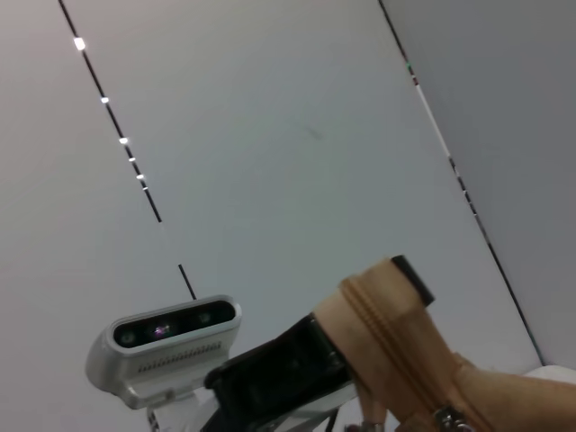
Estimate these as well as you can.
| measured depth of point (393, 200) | 81.2 cm |
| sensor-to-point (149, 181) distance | 75.3 cm |
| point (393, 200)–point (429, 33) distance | 23.9 cm |
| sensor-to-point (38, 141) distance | 73.2 cm |
